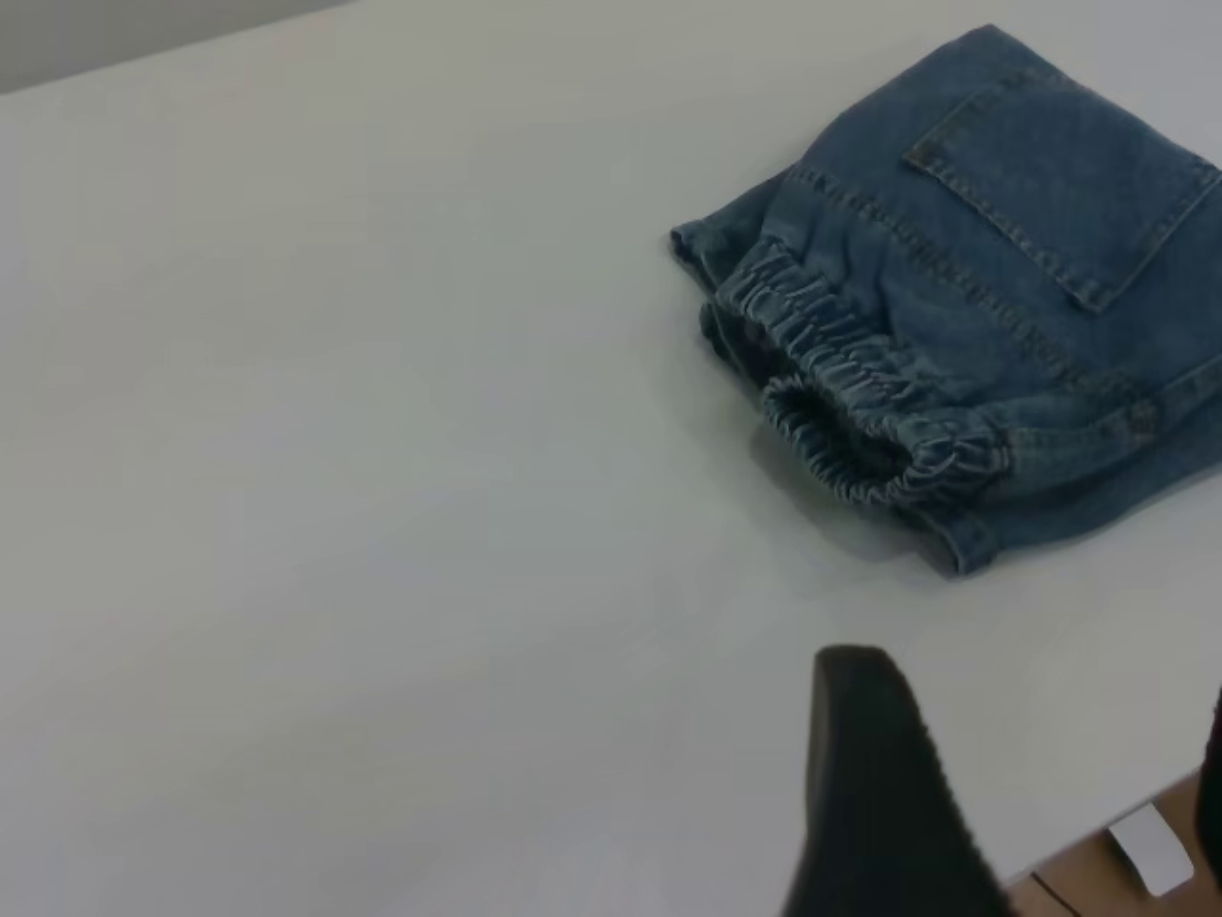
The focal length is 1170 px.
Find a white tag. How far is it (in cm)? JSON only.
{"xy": [1152, 851], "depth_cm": 101.5}
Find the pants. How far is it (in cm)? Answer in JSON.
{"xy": [995, 285], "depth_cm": 53.8}
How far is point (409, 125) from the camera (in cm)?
64.2
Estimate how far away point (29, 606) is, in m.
0.49
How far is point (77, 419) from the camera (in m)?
0.54
